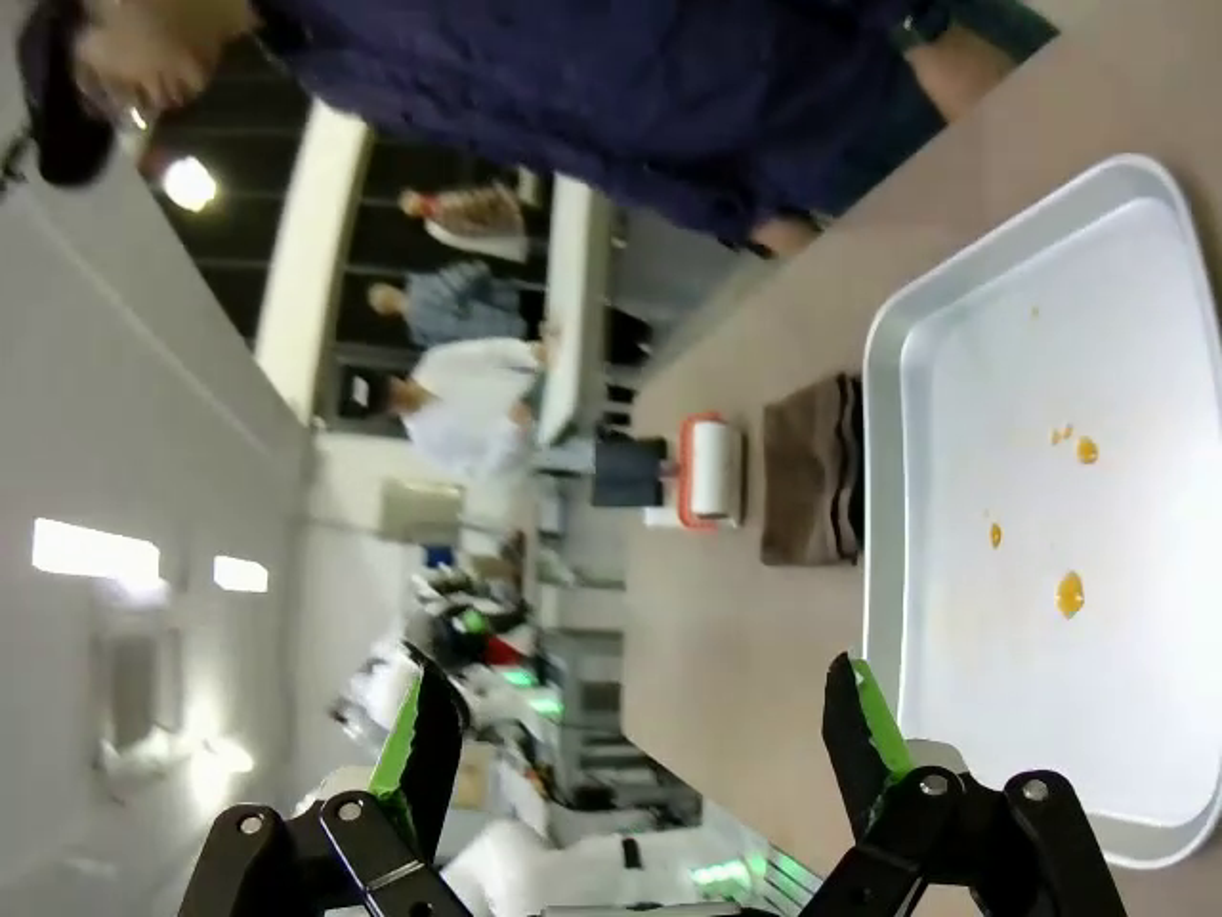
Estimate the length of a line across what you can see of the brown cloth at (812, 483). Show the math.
Real span ≈ 16.2 cm
Edges: (812, 384), (812, 564)
Span in pixels = 564 - 384 = 180 px
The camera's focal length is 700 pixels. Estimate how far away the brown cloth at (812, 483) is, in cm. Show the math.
Distance = focal length · real span / span in pixels = 700 · 16.2 / 180 = 63.0 cm
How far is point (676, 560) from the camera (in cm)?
97.7
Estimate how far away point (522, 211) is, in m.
4.148
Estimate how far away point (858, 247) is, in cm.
57.5
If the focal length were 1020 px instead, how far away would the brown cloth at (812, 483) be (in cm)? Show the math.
Distance = focal length · real span / span in pixels = 1020 · 16.2 / 180 = 91.8 cm
